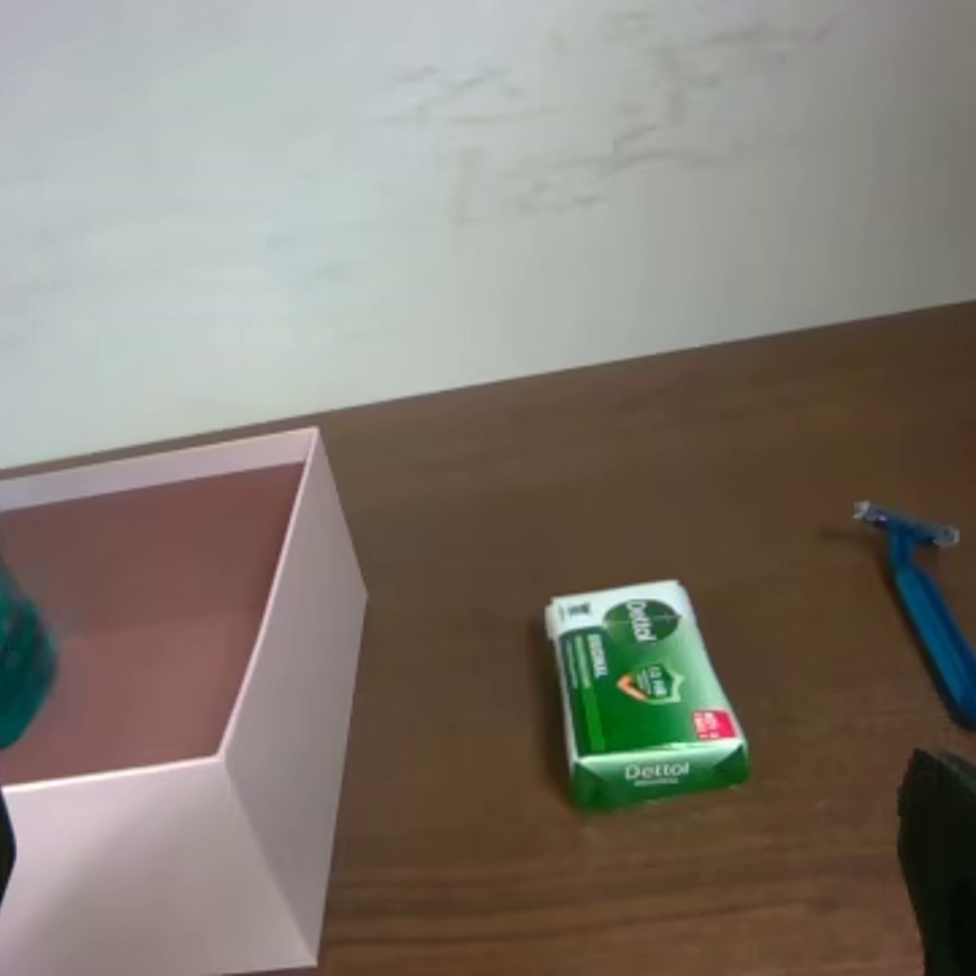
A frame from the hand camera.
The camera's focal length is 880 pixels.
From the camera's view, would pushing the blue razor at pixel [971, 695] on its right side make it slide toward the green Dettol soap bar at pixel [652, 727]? yes
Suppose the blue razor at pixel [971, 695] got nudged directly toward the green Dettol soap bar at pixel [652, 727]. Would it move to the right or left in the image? left
